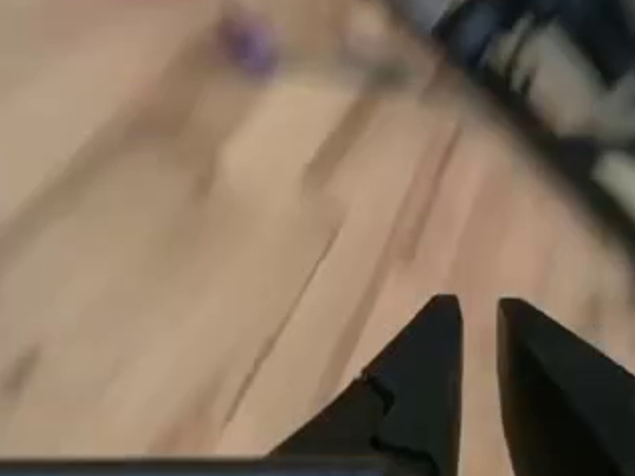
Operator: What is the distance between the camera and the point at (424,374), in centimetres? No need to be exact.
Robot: 8 centimetres
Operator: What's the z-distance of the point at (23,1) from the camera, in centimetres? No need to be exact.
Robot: 41 centimetres
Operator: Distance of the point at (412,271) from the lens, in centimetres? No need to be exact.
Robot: 51 centimetres
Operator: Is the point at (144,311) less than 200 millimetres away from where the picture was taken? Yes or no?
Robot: no
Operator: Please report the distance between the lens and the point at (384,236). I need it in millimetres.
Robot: 505 millimetres
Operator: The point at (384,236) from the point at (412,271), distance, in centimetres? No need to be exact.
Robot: 3 centimetres
